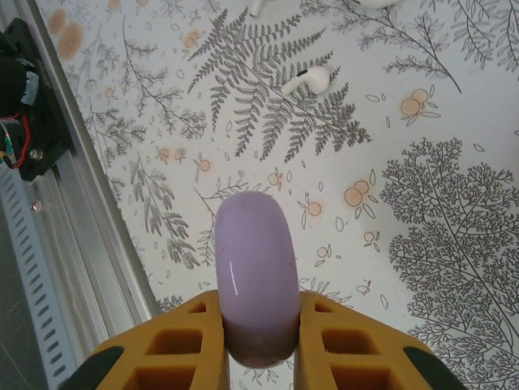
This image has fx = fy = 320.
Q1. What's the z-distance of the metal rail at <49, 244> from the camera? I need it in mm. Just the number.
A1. 303

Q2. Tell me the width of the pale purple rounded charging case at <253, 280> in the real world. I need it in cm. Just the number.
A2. 1.9

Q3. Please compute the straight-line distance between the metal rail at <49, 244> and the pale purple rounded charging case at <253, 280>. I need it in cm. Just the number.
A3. 30.7

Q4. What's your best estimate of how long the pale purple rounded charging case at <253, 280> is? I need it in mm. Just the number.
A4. 44

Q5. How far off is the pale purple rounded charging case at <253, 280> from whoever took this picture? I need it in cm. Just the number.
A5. 7.3

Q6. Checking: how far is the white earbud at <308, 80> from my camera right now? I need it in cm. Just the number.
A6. 19.8

